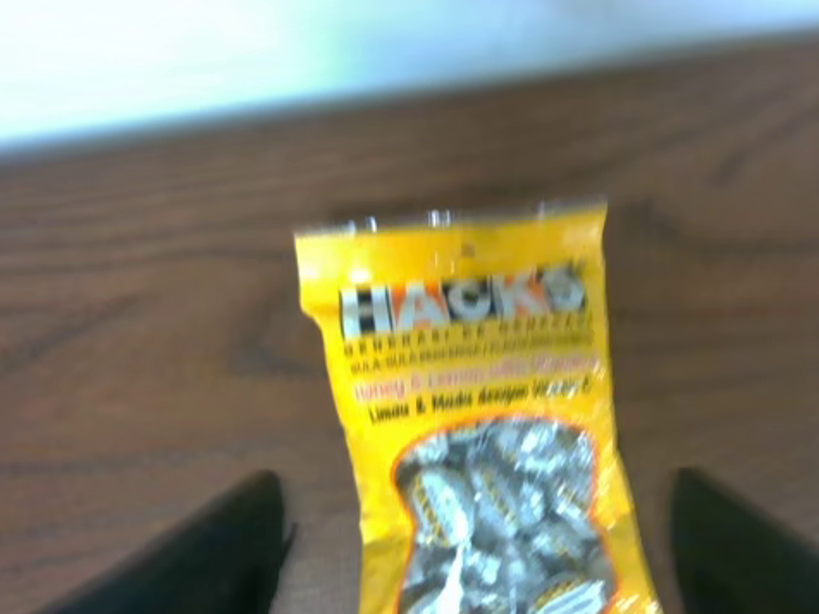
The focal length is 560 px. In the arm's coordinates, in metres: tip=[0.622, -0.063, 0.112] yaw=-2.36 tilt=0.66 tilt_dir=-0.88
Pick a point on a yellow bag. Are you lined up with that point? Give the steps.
Yellow bag: pixel (453, 307)
Going straight down, the gripper lands at: (451, 476)
Gap right in the picture ≈ 0.000 m
Gap up in the picture ≈ 0.057 m
Picture right, in the arm's axes = (cos(yaw), sin(yaw)) = (cos(-2.36), sin(-2.36)) = (-0.710, -0.704)
Picture up, in the arm's axes = (-sin(yaw), cos(yaw)) = (0.704, -0.710)
Move = gap right × picture right + gap up × picture up = 0.000 × (-0.710, -0.704) + 0.057 × (0.704, -0.710) = (0.040, -0.040) m
Target = tip + move = (0.622, -0.063) + (0.040, -0.040) = (0.662, -0.103) m
Distance to move = √(0.040² + (-0.040)²) = 0.057 m
Lined up (within 0.02 m)? 0.057 ≥ 0.02, so no
